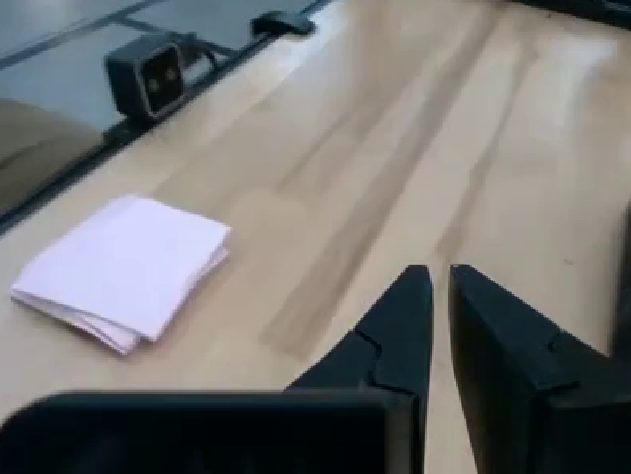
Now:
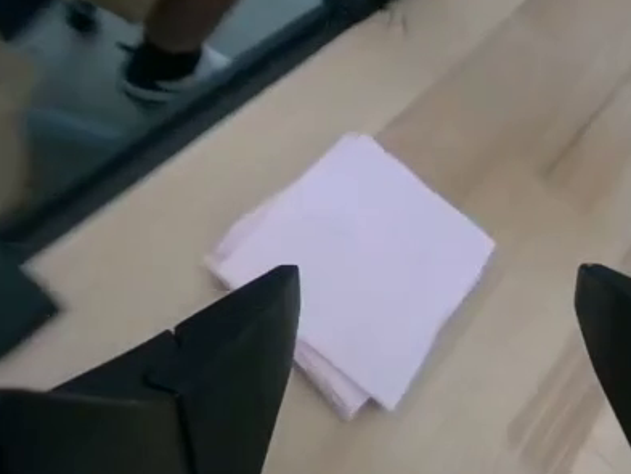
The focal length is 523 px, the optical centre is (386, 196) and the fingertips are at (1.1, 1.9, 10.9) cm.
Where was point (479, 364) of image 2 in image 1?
[233, 302]
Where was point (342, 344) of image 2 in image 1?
[109, 304]
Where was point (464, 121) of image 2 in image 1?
[214, 175]
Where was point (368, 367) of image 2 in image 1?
[131, 312]
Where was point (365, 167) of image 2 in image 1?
[129, 209]
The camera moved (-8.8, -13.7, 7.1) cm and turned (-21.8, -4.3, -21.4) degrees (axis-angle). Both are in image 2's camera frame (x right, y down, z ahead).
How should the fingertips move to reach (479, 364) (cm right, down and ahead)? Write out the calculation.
Same point in image 1: (233, 302)
Lens distortion: small
With the camera's turn undone = (233, 302) rotated by (21.8, 4.3, 21.4) degrees = (282, 49)
Parallax in y = 49 − 364 = -315 px
Pixels from centre = 49 − 196 = -147 px
Depth = (focal length × move down − pixels from centre × move ahead) / parallax = (523 × (-13.7) − (-147) × 7.1) / (-315) = (-7165.1 − (-1043.7)) / (-315) = -6121.4 / (-315) = 19.4 cm
Right of the camera = (x − centre x) × depth / focal length = (479 − 386) × 19.4 / 523 = 3.4 cm
Down from the camera = (y − centre y) × depth / focal length = (364 − 196) × 19.4 / 523 = 6.2 cm
From the fingertips = (right, down, depth) − fingertips = (3.4, 6.2, 19.4) − (1.1, 1.9, 10.9) = (2.3, 4.3, 8.5) cm
Between the fingers? no
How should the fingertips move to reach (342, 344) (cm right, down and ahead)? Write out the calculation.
Same point in image 1: (109, 304)
Lens distortion: small
With the camera's turn undone = (109, 304) rotated by (21.8, 4.3, 21.4) degrees = (167, 5)
Parallax in y = 5 − 344 = -339 px
Pixels from centre = 5 − 196 = -191 px
Depth = (focal length × move down − pixels from centre × move ahead) / parallax = (523 × (-13.7) − (-191) × 7.1) / (-339) = (-7165.1 − (-1356.1)) / (-339) = -5809 / (-339) = 17.1 cm
Right of the camera = (x − centre x) × depth / focal length = (342 − 386) × 17.1 / 523 = -1.4 cm
Down from the camera = (y − centre y) × depth / focal length = (344 − 196) × 17.1 / 523 = 4.8 cm
From the fingertips = (right, down, depth) − fingertips = (-1.4, 4.8, 17.1) − (1.1, 1.9, 10.9) = (-2.5, 2.9, 6.2) cm
Between the fingers? no
